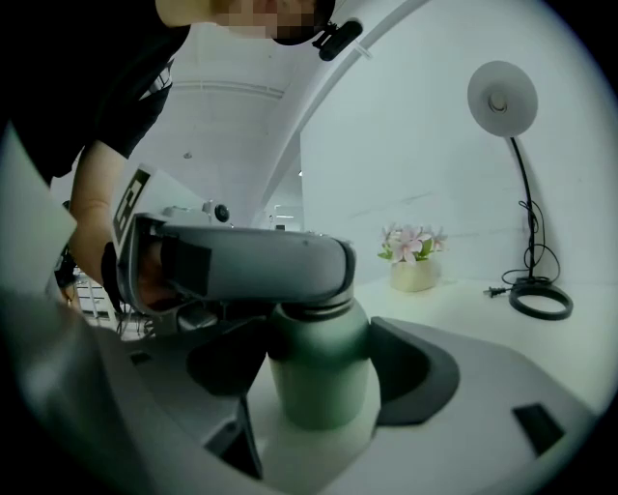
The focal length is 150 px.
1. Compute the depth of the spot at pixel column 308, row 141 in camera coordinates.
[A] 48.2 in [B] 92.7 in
[A] 48.2 in
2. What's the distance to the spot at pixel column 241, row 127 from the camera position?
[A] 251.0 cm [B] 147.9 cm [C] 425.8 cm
[A] 251.0 cm
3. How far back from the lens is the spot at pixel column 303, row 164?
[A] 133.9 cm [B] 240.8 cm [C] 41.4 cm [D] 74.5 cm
[A] 133.9 cm
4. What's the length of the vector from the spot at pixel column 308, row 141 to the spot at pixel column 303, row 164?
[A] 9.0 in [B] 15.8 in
[A] 9.0 in
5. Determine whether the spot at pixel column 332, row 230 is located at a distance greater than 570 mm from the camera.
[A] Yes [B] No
[A] Yes
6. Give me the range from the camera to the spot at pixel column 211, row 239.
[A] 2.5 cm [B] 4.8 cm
[B] 4.8 cm
